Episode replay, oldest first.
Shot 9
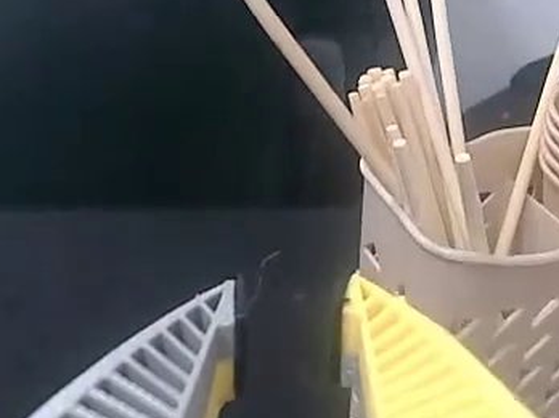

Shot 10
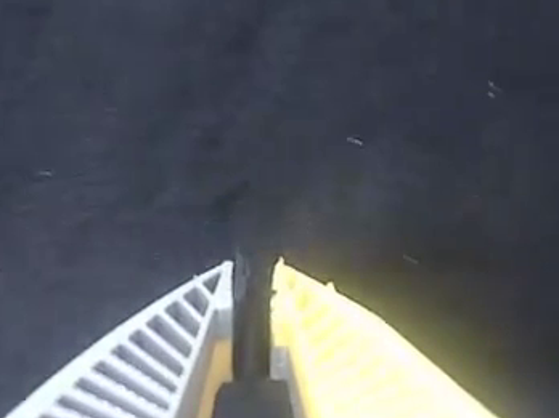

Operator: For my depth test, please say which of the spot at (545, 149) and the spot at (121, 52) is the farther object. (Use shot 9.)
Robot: spot at (121, 52)
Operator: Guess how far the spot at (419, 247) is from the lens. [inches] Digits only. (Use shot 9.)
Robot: 9.9
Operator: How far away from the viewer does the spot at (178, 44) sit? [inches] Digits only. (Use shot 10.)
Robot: 6.9
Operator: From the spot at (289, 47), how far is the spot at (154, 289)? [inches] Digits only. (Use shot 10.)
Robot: 2.6
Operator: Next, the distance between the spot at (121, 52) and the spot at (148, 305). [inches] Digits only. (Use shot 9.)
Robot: 11.9
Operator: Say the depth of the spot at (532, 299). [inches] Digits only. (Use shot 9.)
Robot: 9.7
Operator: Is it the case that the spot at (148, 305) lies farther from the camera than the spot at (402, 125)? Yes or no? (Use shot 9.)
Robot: yes
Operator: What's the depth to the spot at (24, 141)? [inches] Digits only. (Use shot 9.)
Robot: 28.6
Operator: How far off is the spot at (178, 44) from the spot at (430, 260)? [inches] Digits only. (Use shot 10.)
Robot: 3.1
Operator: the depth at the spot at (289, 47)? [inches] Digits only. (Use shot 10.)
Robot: 6.9
